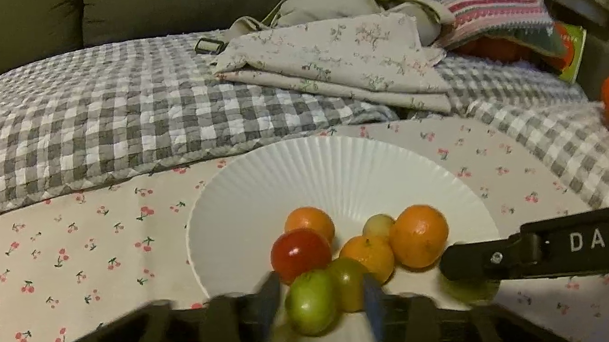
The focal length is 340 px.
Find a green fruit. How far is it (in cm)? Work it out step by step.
Position in the image: (345, 271)
Endpoints: (342, 256), (361, 310)
Size in pixels = sqrt((361 - 342)**2 + (310 - 256)**2) = 57 px
True size ~ 3.3 cm
Distance = focal length * true size / size in pixels = 340 * 3.3 / 57 = 19.7 cm
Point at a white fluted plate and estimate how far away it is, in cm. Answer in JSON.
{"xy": [350, 178], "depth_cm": 28.8}
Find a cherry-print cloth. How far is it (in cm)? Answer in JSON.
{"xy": [48, 271], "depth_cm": 20.6}
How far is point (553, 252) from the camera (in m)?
0.096
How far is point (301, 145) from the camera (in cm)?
29.6
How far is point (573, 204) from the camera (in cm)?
27.8
